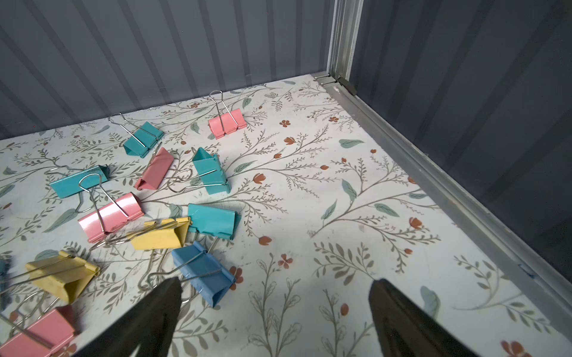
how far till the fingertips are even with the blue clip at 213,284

1.7 in.

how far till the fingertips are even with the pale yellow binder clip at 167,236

2.9 in.

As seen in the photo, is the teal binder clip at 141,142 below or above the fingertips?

Above.

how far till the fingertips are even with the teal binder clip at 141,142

8.1 in.

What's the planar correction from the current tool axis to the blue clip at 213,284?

Left: 2.0 in and down: 2.1 in.

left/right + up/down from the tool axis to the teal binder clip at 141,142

Left: 7.5 in and up: 0.0 in.

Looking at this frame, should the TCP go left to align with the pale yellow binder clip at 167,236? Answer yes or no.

Yes.

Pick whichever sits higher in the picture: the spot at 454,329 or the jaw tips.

The jaw tips.

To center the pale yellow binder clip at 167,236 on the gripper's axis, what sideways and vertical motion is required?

Left: 3.9 in and down: 1.5 in.

